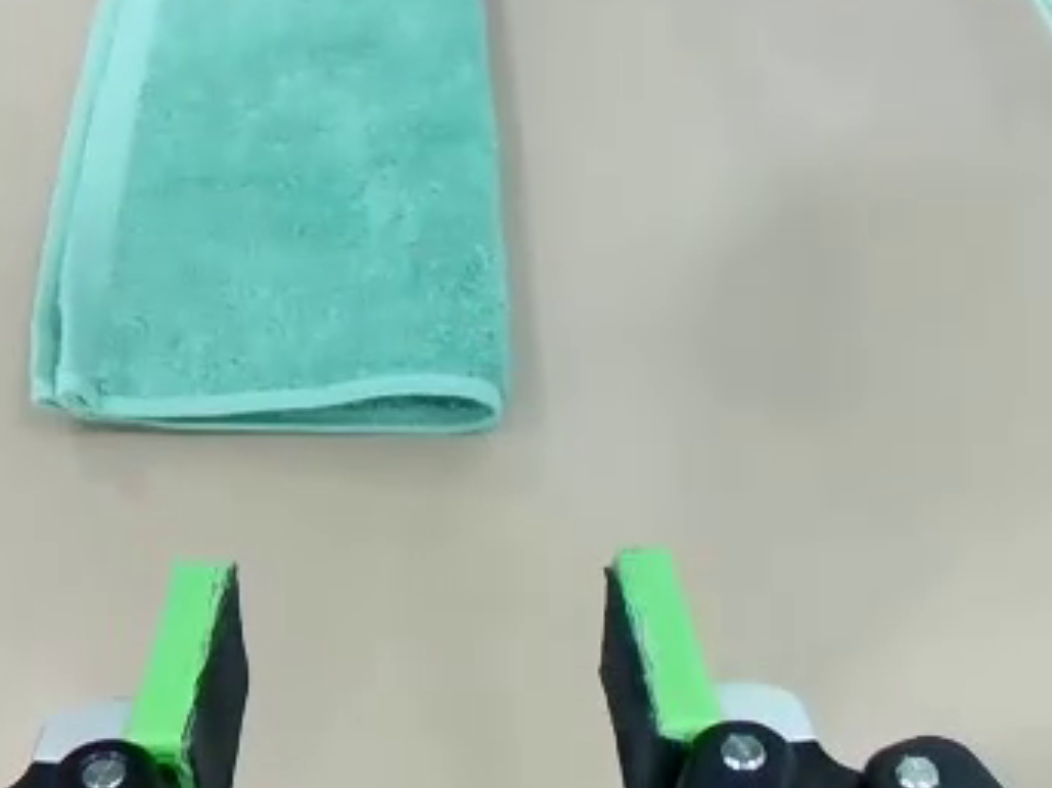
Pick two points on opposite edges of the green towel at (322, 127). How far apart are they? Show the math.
True span ~ 17.9 cm
Edge pixels: (72, 127), (495, 127)
Span in the image = 495 - 72 = 423 px
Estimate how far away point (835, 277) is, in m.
0.428
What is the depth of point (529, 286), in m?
0.420
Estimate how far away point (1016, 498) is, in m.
0.374
